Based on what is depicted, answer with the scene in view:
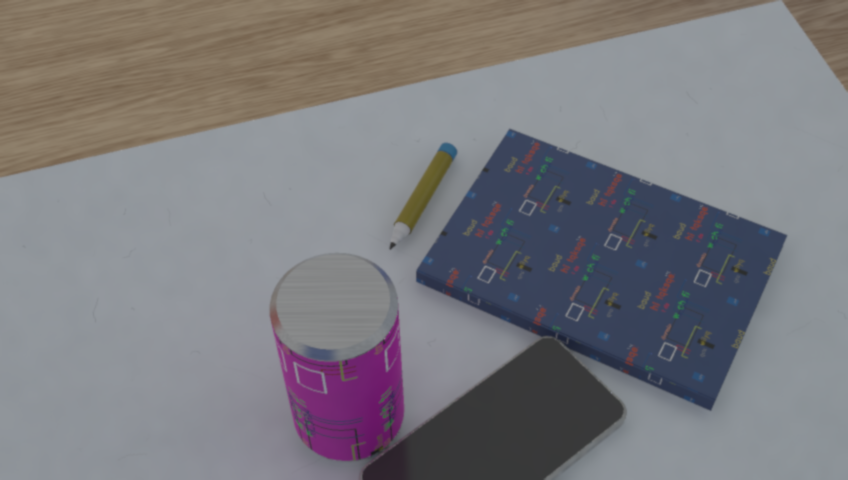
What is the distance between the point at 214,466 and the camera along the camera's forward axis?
2.180 feet

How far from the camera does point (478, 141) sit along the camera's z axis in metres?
0.810

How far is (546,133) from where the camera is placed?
0.813 m

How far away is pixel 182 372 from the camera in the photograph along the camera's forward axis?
0.702 metres

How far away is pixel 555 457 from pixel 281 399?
0.167 m

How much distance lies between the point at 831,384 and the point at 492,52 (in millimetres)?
1358

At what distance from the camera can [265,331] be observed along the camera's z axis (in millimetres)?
719

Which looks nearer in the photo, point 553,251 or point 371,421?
point 371,421

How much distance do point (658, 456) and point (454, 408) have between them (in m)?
0.121

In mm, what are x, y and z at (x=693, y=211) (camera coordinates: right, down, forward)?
(177, -19, 754)

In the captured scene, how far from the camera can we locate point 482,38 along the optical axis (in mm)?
2000

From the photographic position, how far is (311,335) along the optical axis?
57.3 cm

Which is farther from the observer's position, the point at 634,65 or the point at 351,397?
the point at 634,65

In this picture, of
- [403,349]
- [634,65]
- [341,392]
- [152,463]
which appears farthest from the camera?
[634,65]

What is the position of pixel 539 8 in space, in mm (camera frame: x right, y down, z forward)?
(205, -411, 2043)

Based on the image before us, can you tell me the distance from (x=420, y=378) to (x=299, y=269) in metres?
0.136

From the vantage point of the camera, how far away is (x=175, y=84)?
194.4cm

